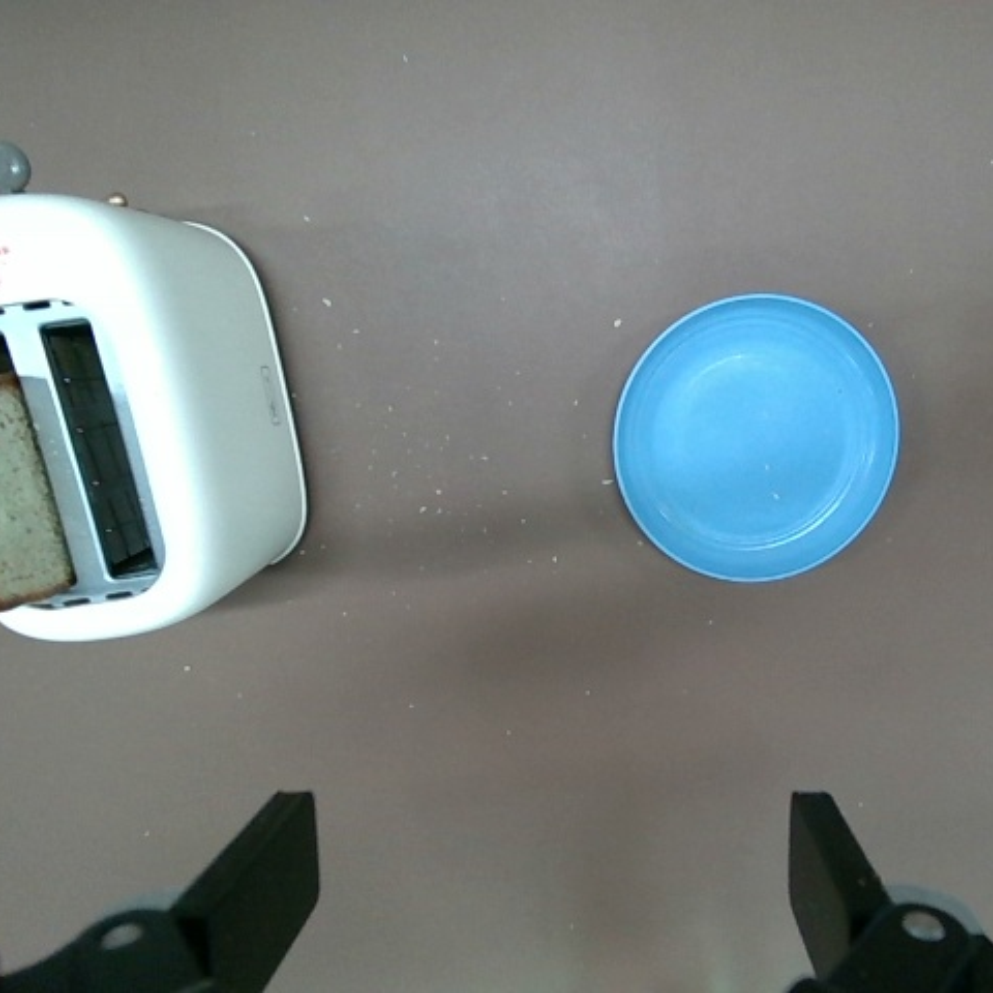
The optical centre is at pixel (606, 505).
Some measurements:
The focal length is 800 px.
From the gripper's fingertips, what is the position of the slice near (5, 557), in mm? Axes: x forward, y left, z up. 200, 265, 38
State the position of the toaster relative to the fingertips of the gripper as x, y, z values in mm, with the camera axes being x forward, y left, z up. 218, 219, 153
